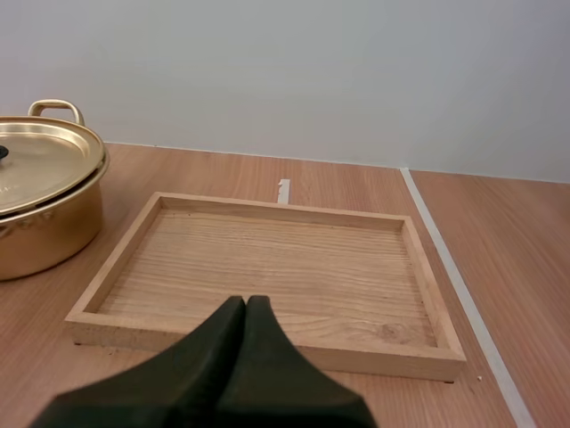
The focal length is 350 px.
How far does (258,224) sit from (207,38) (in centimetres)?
23.2

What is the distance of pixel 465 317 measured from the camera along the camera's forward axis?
10.94 inches

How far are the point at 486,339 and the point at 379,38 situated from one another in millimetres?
327

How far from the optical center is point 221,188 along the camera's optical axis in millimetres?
409

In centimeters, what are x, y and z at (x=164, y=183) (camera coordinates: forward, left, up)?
(41.1, 14.7, 4.1)

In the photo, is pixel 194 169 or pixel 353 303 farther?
pixel 194 169

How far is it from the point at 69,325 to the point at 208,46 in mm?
331

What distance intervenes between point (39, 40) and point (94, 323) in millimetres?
381

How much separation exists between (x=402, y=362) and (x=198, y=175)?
1.032 ft

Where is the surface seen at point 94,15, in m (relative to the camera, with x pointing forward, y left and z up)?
(0.392, 0.221, 0.232)

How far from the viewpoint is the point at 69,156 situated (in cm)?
30.4

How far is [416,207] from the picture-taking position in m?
0.407

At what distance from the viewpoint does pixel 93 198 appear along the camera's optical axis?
0.297 m

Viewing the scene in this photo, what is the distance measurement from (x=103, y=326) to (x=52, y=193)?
0.105 metres

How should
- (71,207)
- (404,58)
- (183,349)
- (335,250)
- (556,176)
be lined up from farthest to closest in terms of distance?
(556,176) > (404,58) > (335,250) > (71,207) > (183,349)

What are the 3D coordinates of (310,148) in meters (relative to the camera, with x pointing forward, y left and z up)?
(0.477, -0.032, 0.095)

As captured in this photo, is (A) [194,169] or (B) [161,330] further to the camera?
(A) [194,169]

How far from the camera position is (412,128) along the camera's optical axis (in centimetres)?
45.2

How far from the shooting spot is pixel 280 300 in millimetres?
268

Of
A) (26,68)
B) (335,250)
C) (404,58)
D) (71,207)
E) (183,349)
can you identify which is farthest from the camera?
(26,68)

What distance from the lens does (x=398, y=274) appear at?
0.302m

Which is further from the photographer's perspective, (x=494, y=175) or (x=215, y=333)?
(x=494, y=175)

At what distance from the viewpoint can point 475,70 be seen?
1.332ft
